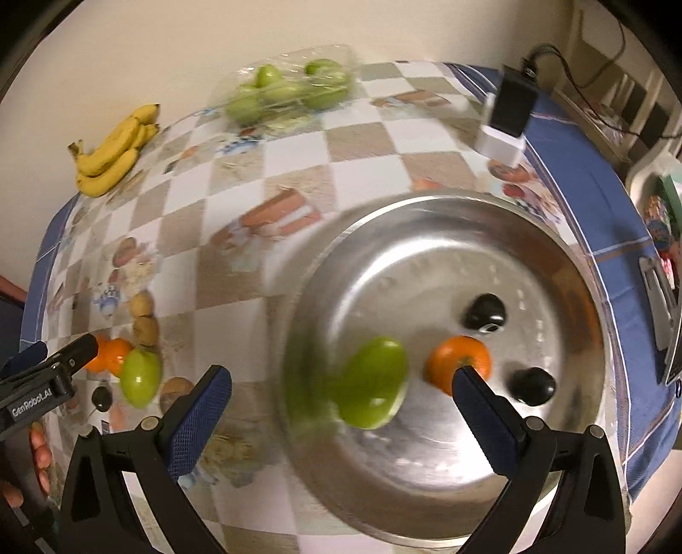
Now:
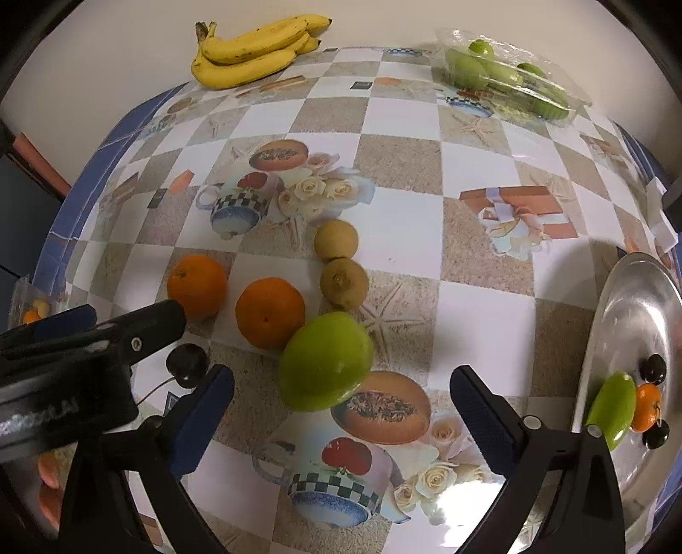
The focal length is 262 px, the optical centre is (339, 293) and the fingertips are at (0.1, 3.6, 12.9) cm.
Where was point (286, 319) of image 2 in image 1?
[122, 361]
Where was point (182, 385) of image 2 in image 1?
[100, 410]
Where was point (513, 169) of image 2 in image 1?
[260, 189]
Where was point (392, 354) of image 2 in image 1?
[177, 366]
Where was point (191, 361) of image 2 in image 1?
[101, 395]
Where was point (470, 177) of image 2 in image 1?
[221, 218]
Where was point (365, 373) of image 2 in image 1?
[158, 382]
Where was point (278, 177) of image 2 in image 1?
[123, 270]
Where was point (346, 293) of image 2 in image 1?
[139, 338]
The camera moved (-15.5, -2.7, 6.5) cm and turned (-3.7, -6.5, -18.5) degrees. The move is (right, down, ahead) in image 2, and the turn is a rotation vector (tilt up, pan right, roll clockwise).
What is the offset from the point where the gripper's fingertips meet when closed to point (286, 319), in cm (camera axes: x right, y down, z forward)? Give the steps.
Same point in image 1: (122, 361)
Lens distortion: too large to triangulate
Depth ≈ 12.4 cm
Right of the camera = (x - centre x) × depth / focal length = (286 - 339) × 12.4 / 262 = -2.5 cm
Down from the camera = (y - centre y) × depth / focal length = (319 - 293) × 12.4 / 262 = 1.2 cm
Offset = (right, down, depth) - fingertips = (-2.5, 1.2, 12.4) - (0.1, 3.6, 12.9) = (-2.6, -2.4, -0.5) cm
Between the fingers? no
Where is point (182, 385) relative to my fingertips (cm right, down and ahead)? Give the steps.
Same point in image 1: (100, 410)
Lens distortion: too large to triangulate
Depth ≈ 13.0 cm
Right of the camera ≈ -9.5 cm
Down from the camera ≈ 5.6 cm
Offset = (right, down, depth) - fingertips = (-9.5, 5.6, 13.0) - (0.1, 3.6, 12.9) = (-9.6, 2.0, 0.1) cm
Between the fingers? no
